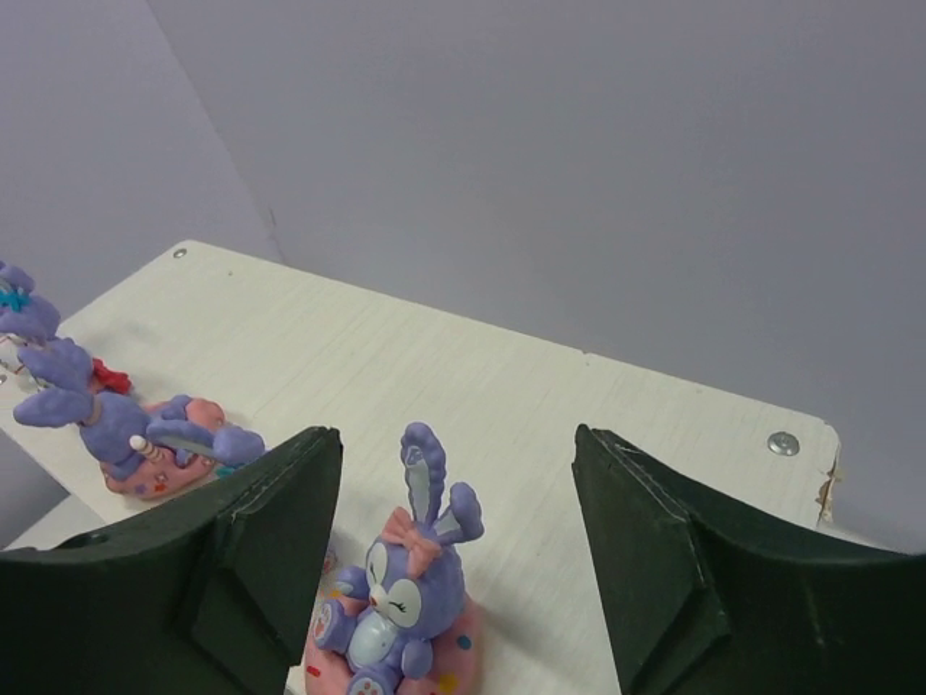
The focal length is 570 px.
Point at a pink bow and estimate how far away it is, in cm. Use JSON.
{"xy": [400, 532], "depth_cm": 17.8}
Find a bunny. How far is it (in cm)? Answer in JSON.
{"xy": [413, 587], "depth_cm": 17.1}
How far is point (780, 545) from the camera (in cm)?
7.1
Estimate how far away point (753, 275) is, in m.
0.44
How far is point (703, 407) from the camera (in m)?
0.25
